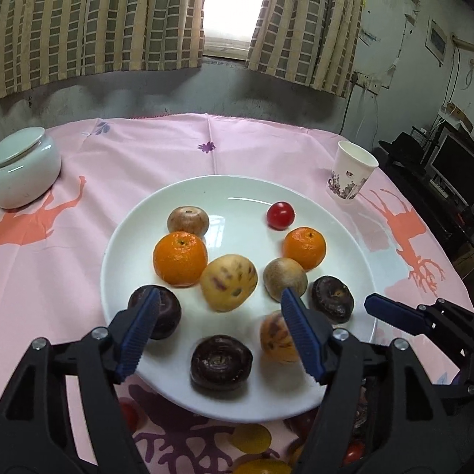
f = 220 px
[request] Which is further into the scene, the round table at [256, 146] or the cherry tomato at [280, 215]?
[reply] round table
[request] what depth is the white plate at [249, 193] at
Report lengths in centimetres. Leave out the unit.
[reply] 27.0
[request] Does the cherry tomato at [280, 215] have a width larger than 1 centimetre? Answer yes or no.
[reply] yes
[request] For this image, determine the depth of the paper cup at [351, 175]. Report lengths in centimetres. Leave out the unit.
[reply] 28.1
